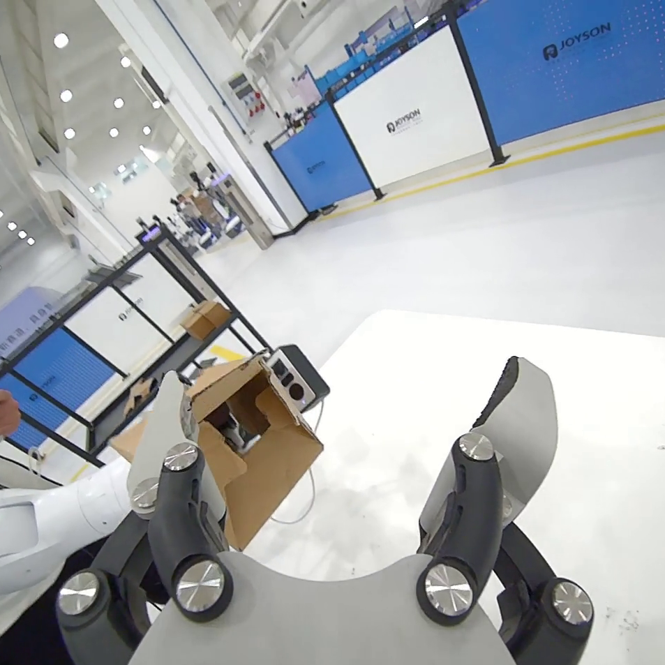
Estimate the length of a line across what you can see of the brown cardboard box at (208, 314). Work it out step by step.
True size ~ 17.8 cm
Opposite edges: (190, 334), (220, 303)
Size in pixels = sqrt((220 - 190)**2 + (334 - 303)**2) = 43 px
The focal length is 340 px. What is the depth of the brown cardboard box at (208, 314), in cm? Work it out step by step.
Depth = focal length * true size / size in pixels = 340 * 17.8 / 43 = 140.7 cm
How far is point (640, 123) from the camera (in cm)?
189.8
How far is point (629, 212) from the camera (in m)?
1.49
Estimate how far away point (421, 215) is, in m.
2.77
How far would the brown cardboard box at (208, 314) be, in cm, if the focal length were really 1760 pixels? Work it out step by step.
Depth = focal length * true size / size in pixels = 1760 * 17.8 / 43 = 728.6 cm
